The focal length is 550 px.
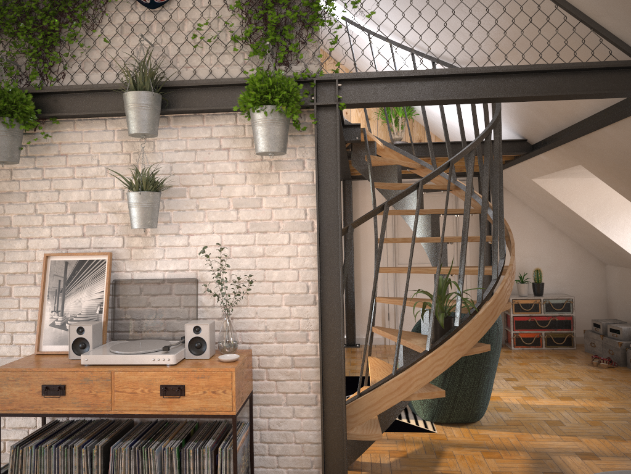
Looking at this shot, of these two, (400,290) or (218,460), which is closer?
(218,460)

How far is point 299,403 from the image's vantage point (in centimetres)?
315

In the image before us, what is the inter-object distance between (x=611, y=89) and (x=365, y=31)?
293 cm

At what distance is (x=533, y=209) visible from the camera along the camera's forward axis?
762 centimetres

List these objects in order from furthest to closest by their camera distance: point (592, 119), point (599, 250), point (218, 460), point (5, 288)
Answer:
1. point (599, 250)
2. point (592, 119)
3. point (5, 288)
4. point (218, 460)

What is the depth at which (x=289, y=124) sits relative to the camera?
10.5 feet

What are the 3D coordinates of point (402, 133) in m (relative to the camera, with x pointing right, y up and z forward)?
(1.16, 1.08, 7.29)

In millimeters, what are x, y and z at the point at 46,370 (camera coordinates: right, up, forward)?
(-1382, -805, 2806)

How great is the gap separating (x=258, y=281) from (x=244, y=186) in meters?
0.57

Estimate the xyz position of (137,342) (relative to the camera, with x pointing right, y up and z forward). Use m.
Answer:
(-1.00, -0.72, 3.06)

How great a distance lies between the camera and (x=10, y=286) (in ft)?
10.9

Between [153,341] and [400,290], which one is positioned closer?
[153,341]

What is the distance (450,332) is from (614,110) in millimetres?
1874

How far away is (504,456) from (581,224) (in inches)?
147

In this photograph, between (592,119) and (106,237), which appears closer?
(106,237)

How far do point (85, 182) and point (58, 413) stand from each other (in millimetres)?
1309

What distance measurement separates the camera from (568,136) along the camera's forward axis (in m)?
4.39

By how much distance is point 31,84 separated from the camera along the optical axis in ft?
10.9

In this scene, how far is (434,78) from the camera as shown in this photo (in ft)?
10.2

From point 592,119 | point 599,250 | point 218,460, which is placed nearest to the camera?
point 218,460

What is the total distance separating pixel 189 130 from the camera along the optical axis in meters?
3.25

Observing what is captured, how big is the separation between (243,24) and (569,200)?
4.76m

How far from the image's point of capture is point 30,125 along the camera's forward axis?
318 cm
